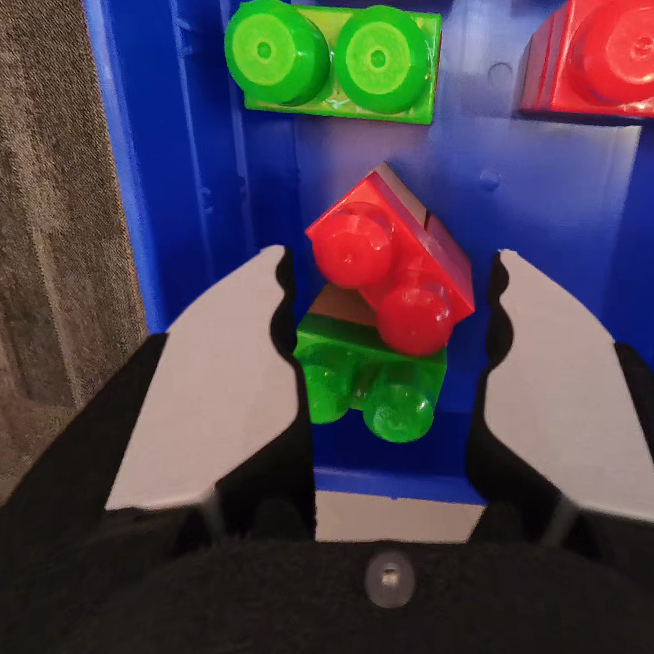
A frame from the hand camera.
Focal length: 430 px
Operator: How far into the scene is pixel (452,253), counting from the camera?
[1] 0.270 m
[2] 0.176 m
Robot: 2
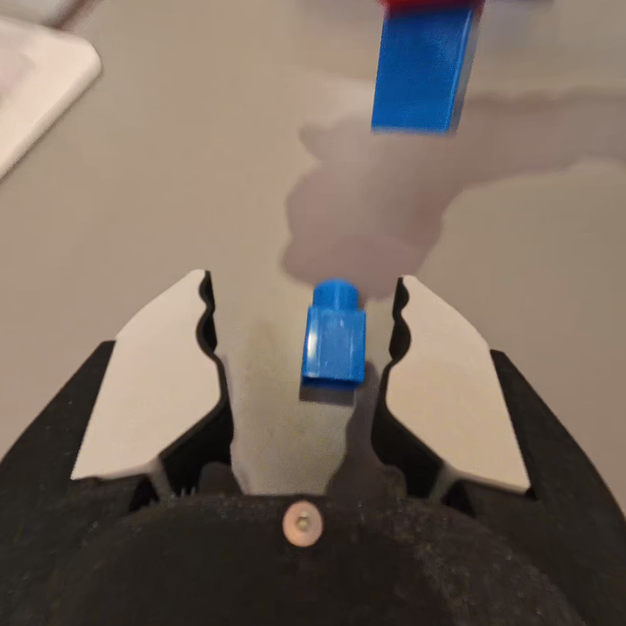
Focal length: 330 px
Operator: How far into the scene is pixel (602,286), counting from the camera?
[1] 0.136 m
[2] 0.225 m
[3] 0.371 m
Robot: 2
